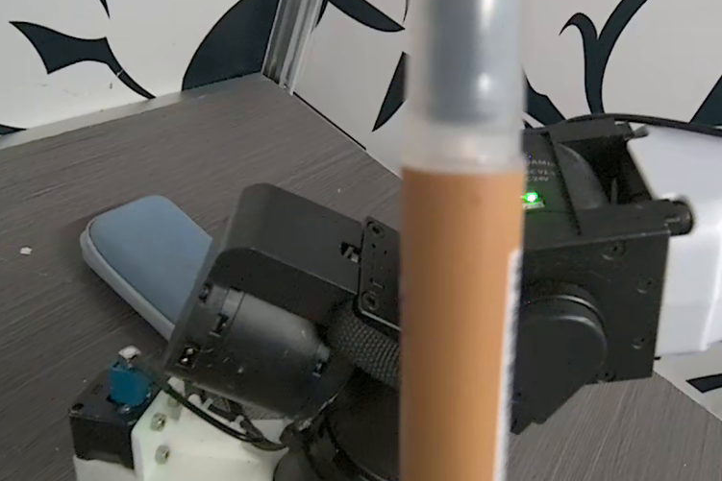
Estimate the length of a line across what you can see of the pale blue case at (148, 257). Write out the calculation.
Physical span ≈ 7.7 cm
Edge pixels: (116, 292), (187, 217)
Apparent span = √((187 − 116)² + (292 − 217)²) = 103 px
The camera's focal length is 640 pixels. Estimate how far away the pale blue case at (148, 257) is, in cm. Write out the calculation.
Depth = focal length × physical span / apparent span = 640 × 7.7 / 103 = 47.8 cm
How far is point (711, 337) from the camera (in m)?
0.21
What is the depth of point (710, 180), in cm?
19.3
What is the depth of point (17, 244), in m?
0.48
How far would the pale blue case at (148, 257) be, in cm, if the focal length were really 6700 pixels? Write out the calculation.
Depth = focal length × physical span / apparent span = 6700 × 7.7 / 103 = 500.9 cm
